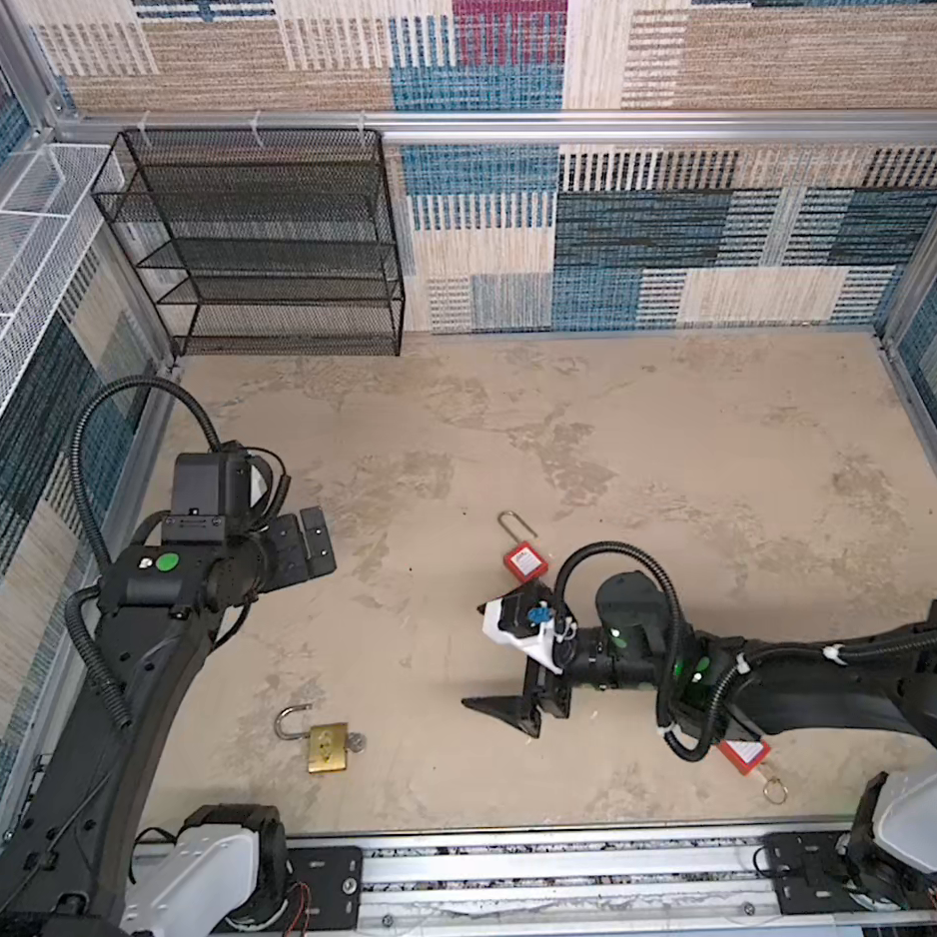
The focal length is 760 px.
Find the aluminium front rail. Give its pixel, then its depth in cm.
(450, 900), 73.5 cm
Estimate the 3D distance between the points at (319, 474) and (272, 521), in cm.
36.1
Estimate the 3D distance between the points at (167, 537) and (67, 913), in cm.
26.1
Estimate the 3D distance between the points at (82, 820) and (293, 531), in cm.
31.9
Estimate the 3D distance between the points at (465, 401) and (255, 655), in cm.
46.3
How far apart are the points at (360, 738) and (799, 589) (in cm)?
56.6
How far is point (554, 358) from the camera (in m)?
1.214
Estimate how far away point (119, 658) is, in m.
0.484
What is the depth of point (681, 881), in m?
0.761
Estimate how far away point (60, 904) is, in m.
0.384
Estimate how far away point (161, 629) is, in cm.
50.1
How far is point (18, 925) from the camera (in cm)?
39.1
